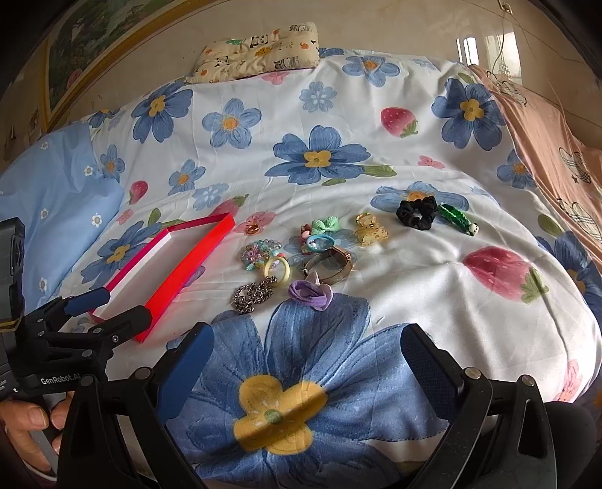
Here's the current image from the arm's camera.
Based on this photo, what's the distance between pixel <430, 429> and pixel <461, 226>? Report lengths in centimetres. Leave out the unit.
28.4

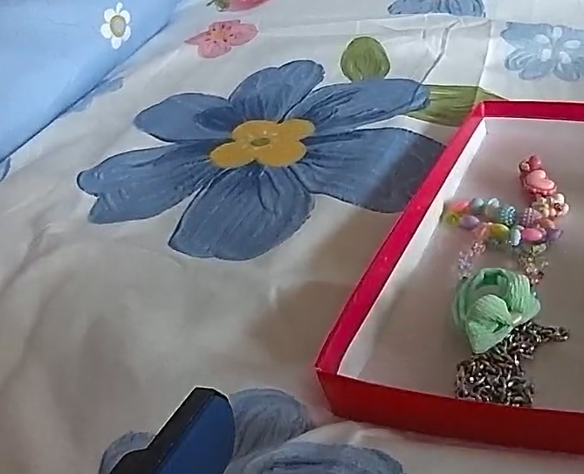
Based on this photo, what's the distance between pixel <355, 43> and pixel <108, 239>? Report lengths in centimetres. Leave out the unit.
32.6

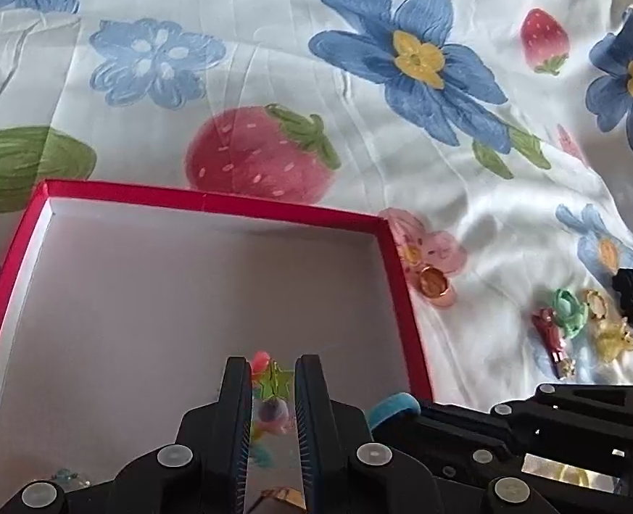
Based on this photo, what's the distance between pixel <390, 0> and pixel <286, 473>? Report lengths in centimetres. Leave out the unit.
50.8

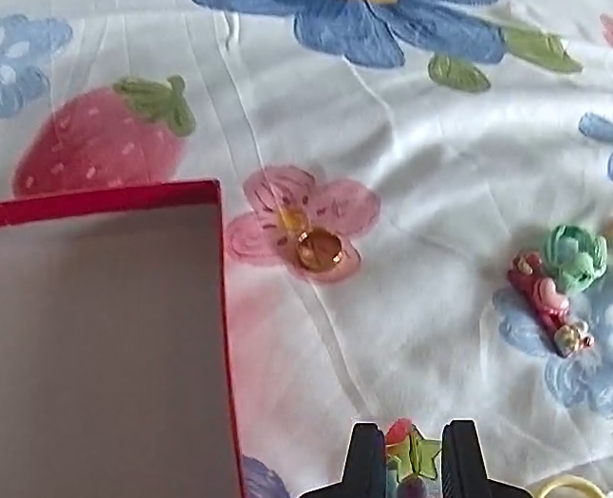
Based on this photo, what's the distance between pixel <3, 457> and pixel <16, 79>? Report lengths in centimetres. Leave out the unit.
26.7

